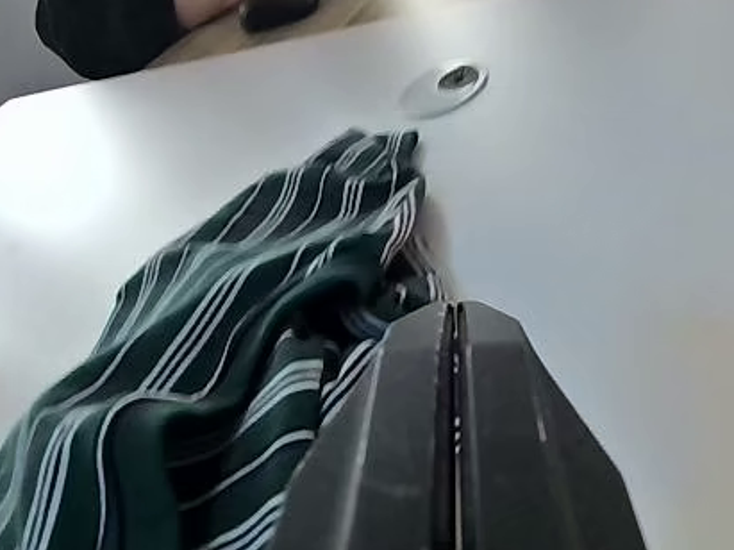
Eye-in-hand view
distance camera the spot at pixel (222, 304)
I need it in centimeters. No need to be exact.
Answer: Approximately 23 centimeters.
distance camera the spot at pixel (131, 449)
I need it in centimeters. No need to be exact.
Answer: Approximately 18 centimeters.
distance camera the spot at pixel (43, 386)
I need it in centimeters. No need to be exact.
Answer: Approximately 31 centimeters.
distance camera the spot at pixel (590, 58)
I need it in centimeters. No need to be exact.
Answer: Approximately 31 centimeters.
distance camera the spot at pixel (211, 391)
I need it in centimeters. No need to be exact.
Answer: Approximately 21 centimeters.
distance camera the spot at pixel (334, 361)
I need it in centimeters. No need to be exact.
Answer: Approximately 20 centimeters.
